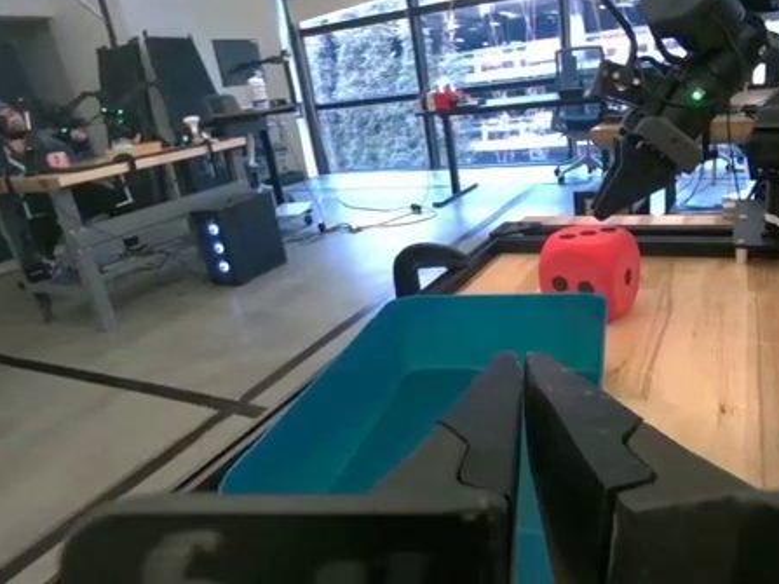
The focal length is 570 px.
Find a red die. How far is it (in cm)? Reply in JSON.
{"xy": [588, 253], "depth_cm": 53.6}
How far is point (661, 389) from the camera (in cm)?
43.3
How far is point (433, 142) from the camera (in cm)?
513.1
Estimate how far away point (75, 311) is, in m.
3.446
